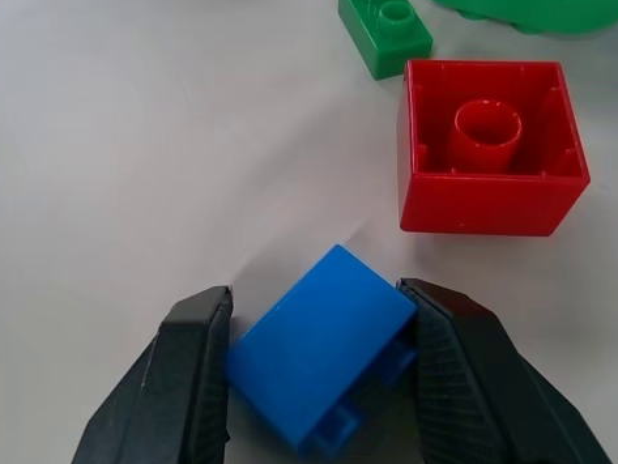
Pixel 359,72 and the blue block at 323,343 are 0.082 metres apart.
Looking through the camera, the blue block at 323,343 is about 0.084 metres away.
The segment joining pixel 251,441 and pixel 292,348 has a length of 0.023 metres.
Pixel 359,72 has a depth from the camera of 0.139 metres.
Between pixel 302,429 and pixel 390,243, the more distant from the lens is pixel 390,243.
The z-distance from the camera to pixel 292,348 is 0.083 metres.
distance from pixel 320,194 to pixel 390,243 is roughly 0.020 metres
